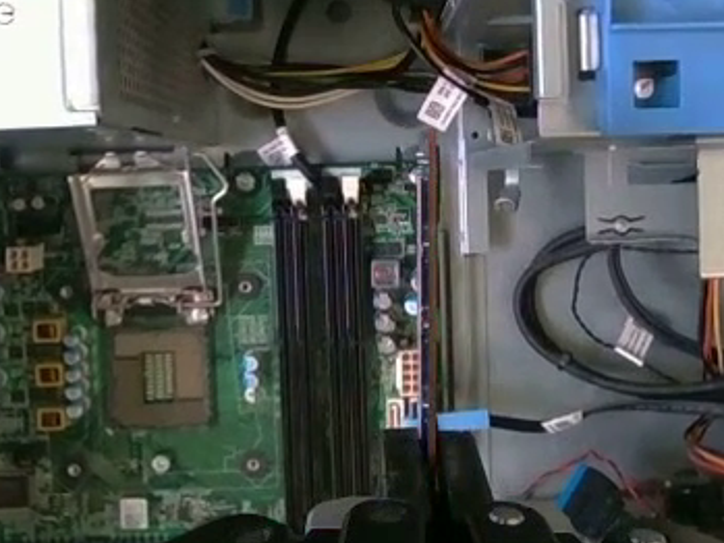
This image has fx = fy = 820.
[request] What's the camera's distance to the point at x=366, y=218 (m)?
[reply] Its depth is about 0.337 metres.
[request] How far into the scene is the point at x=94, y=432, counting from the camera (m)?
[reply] 0.349 metres or so.
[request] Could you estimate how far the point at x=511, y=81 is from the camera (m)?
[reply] It's about 0.310 metres away.
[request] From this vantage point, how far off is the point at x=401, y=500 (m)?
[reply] Roughly 0.130 metres from the viewpoint.
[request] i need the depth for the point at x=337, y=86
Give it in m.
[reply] 0.332 metres from the camera.
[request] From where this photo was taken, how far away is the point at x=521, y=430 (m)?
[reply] The depth is 0.345 metres.
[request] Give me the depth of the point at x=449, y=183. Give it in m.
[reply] Roughly 0.345 metres.
